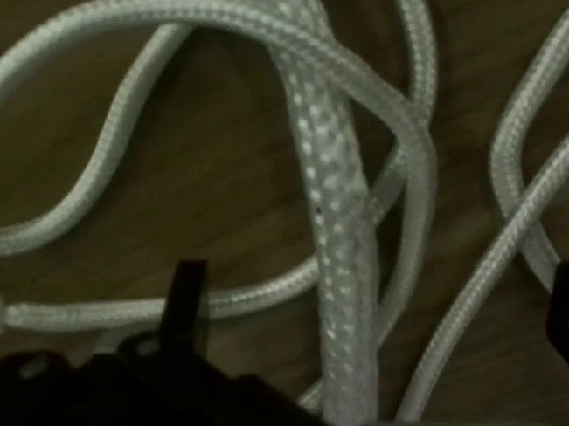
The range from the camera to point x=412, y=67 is 15.0 cm.
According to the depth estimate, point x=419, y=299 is 17.4 cm from the camera.
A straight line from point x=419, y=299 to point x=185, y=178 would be 7.0 cm long.
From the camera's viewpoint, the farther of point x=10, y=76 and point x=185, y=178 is point x=185, y=178.
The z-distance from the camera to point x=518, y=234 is 15.9 cm.
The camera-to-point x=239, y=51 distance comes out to 15.0 cm.
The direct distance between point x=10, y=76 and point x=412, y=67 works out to 8.8 cm.
